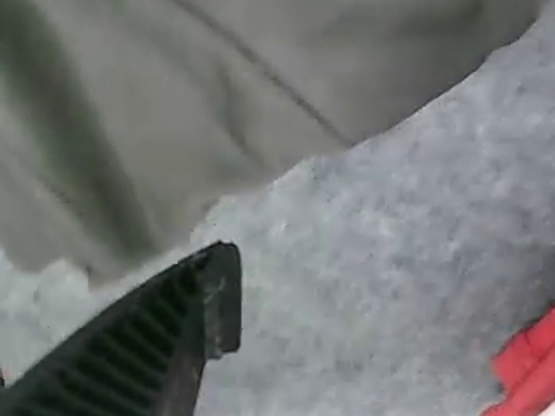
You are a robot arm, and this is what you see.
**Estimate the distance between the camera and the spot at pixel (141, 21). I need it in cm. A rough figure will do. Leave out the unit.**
19

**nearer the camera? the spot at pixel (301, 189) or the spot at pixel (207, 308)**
spot at pixel (207, 308)

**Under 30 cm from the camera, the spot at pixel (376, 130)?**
yes

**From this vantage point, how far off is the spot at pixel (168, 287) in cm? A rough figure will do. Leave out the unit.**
12

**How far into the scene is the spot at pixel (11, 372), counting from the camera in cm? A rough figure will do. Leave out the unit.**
25

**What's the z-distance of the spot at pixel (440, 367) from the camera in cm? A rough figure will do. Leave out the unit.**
25

